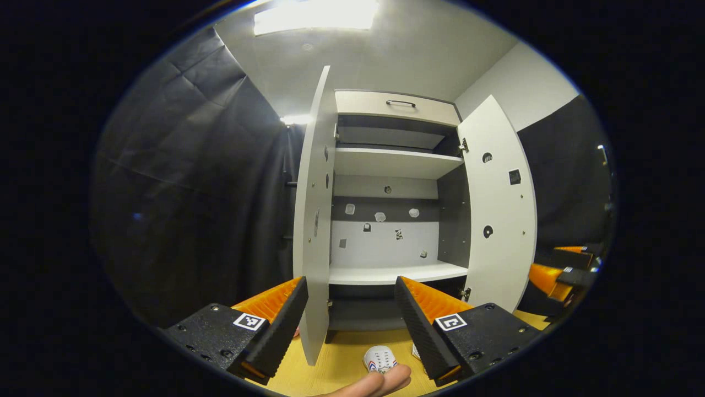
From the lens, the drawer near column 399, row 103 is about 58.1cm away.
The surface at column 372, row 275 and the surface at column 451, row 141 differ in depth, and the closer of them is the surface at column 372, row 275.
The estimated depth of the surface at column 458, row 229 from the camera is 54.9cm.
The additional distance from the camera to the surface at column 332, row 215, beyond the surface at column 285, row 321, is 65.1cm.
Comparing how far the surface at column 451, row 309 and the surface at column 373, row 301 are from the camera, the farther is the surface at column 373, row 301.
